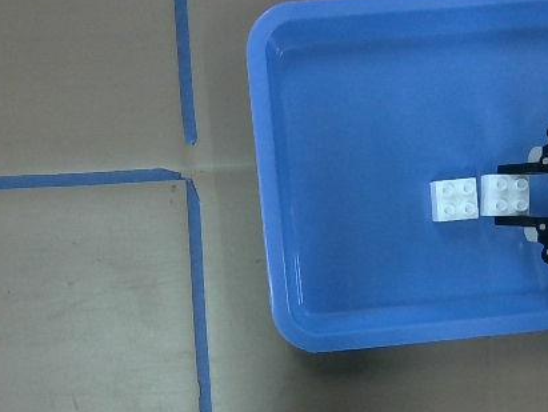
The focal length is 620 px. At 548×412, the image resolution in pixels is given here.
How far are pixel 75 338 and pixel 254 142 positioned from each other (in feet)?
0.702

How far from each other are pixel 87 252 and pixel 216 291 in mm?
108

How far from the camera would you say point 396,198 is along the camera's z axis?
1.638 feet

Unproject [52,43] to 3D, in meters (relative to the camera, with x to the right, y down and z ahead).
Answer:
(-0.173, -0.127, 0.507)

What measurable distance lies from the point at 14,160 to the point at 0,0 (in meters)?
0.125

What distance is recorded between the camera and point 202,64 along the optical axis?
1.656 ft

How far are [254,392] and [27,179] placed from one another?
249 mm

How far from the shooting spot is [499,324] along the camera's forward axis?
468mm

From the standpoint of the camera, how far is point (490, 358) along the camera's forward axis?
496 mm

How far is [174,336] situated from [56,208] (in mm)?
139

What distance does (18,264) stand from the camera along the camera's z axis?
505 millimetres

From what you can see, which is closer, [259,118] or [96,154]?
[259,118]

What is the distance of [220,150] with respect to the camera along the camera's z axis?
0.503 meters

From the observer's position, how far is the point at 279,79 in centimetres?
50.1

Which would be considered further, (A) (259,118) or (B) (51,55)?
(B) (51,55)

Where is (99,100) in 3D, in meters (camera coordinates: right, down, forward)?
(-0.138, -0.083, 0.506)

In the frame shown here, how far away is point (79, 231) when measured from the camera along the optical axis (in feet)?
1.656

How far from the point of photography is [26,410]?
50.4 cm

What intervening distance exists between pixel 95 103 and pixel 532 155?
13.43 inches

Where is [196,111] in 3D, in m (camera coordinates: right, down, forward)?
(-0.061, -0.075, 0.504)
